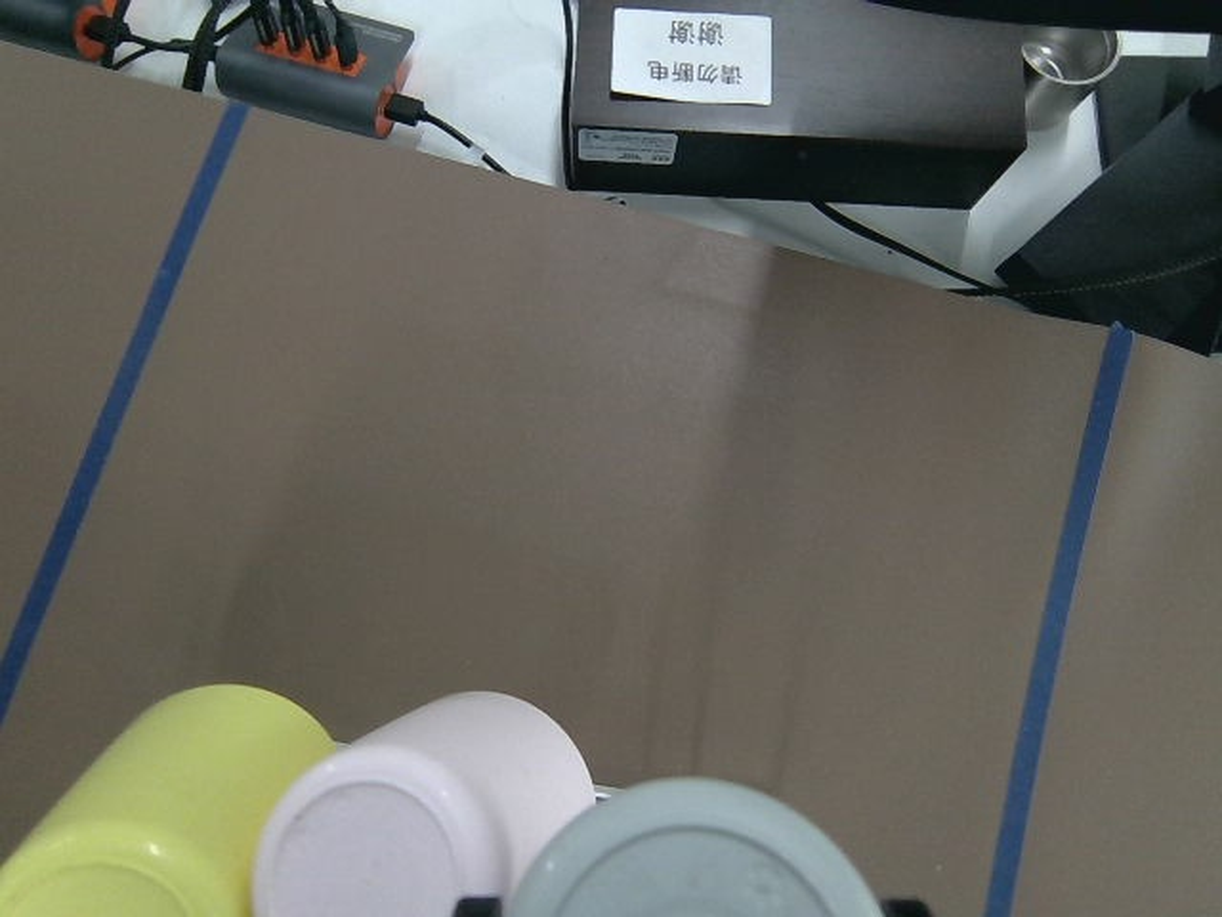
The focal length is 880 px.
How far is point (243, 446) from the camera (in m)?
0.37
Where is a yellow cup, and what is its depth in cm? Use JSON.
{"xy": [149, 835], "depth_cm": 19.1}
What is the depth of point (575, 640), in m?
0.36
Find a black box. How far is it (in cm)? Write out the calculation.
Location: (898, 104)
Edge pixels: (573, 88), (1021, 109)
Apparent span = √((1021 − 573)² + (109 − 88)²) = 448 px
Actual span ≈ 22.4 cm
Depth = focal length × actual span ÷ apparent span = 880 × 22.4 ÷ 448 = 44.0 cm
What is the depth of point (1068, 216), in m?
0.46
